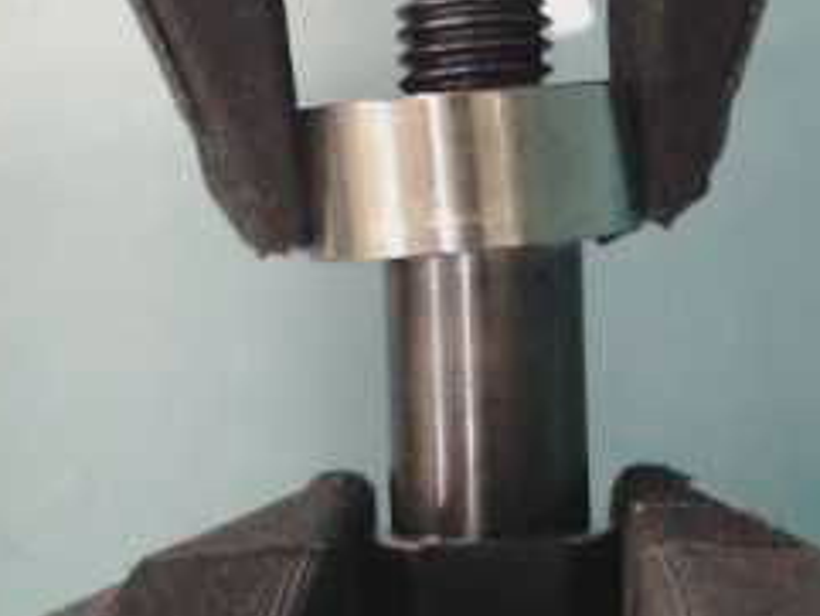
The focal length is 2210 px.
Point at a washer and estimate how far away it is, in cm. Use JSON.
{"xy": [467, 175], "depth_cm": 15.5}
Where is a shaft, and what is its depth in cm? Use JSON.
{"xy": [488, 376], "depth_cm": 15.8}
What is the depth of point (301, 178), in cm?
16.0
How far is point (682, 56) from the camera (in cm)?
15.8
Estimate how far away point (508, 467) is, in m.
0.158
